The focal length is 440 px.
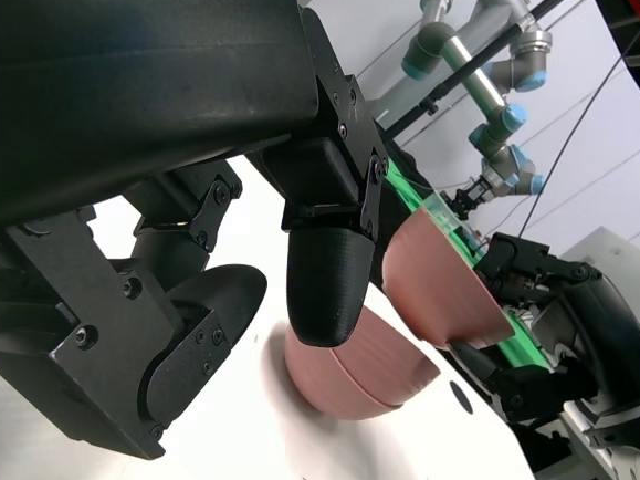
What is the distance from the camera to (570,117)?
2048 mm

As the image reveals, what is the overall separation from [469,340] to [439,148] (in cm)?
192.2

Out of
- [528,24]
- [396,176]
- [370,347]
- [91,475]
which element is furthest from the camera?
[396,176]

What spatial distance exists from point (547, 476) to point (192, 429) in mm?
1491

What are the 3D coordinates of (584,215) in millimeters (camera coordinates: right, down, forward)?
(1348, -127, 2199)

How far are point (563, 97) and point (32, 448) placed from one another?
235.0 cm

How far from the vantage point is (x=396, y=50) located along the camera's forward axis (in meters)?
2.003

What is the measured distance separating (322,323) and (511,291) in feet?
0.683

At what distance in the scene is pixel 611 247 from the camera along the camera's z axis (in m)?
1.717

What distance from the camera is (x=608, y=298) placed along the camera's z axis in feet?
0.872

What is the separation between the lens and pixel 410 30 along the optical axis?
1.973 metres

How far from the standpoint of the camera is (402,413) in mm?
491

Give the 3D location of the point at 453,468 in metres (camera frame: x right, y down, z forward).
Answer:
(0.152, 0.260, 0.495)

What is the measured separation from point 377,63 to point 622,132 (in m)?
1.226

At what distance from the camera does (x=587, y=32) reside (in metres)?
1.904

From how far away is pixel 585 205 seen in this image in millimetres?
2185

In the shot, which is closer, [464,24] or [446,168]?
[464,24]

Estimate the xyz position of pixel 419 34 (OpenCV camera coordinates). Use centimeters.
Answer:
(34.0, -70.2, 147.7)

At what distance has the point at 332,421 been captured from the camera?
365 mm

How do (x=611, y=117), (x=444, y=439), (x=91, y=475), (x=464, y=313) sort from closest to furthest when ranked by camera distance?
(x=91, y=475) → (x=464, y=313) → (x=444, y=439) → (x=611, y=117)

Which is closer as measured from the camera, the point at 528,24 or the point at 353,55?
the point at 528,24

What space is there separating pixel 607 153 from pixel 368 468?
2.288 m

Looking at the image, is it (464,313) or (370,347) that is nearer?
(464,313)
